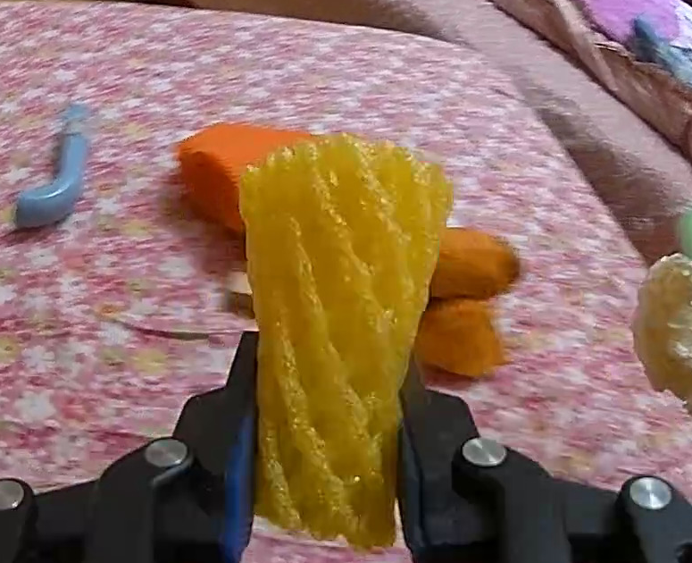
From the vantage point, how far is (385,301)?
0.093 metres

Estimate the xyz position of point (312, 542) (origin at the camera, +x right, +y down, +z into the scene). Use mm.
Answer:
(-11, 92, 178)

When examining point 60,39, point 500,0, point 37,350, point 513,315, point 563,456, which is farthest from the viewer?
point 500,0

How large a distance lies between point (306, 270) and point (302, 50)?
324 mm

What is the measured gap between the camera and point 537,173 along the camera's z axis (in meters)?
0.368

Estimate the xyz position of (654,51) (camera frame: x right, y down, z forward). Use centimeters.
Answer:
(50.5, -35.3, 72.7)

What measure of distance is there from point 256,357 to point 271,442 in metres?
0.019

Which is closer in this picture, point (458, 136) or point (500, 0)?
point (458, 136)

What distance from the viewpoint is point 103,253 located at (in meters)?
0.222

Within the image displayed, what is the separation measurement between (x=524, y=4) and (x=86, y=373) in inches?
37.20

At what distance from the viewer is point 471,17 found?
833 mm

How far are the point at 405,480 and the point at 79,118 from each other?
246 mm

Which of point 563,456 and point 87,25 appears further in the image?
point 87,25

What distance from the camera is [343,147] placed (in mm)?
97

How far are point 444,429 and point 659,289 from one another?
12.6 centimetres

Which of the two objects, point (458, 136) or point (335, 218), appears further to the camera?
point (458, 136)

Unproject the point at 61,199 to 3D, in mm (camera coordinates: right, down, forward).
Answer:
(-124, -33, 215)

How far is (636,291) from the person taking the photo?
314mm

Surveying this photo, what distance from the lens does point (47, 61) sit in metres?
0.284

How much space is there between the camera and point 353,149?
97 mm

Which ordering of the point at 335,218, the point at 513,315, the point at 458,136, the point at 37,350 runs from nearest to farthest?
the point at 335,218
the point at 37,350
the point at 513,315
the point at 458,136

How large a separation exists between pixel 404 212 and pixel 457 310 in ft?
0.451

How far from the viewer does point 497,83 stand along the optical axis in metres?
0.442
